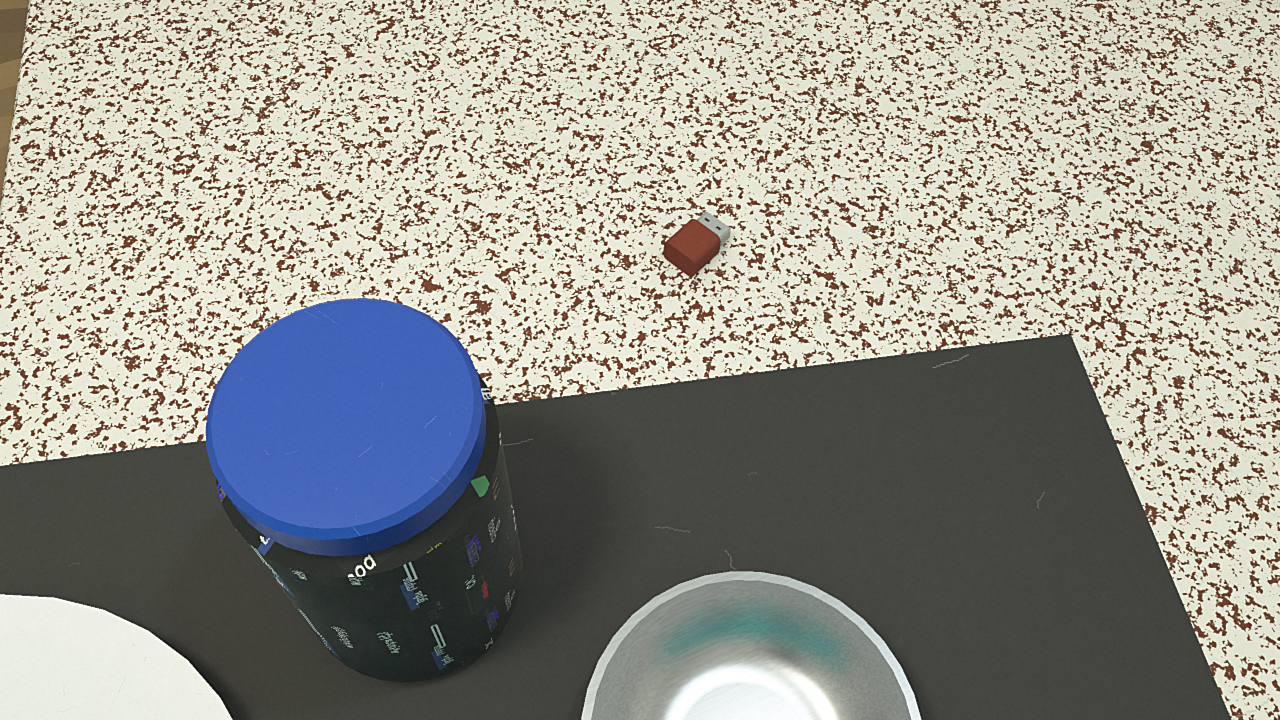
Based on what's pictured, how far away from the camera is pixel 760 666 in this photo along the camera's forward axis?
1.220 ft

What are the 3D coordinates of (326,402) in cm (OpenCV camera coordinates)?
(-7.9, 1.1, 27.9)

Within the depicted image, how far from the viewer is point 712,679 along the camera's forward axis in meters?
0.369

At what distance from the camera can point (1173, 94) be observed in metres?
0.520

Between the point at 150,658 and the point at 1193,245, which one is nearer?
the point at 150,658

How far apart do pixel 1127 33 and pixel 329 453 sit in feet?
1.483

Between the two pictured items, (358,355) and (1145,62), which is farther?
(1145,62)

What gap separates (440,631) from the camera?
1.082 feet

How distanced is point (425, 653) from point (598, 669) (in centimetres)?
5.4

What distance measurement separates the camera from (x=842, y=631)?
0.362 meters

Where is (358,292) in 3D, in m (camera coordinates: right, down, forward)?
(-0.115, -0.027, 0.450)

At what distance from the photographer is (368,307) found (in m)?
0.294

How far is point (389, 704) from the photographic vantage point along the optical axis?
0.366 metres

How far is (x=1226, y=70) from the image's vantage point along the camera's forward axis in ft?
1.736

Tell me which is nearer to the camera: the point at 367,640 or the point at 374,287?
the point at 367,640

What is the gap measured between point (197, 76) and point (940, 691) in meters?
0.412

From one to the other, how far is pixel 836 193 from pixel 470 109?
169 mm
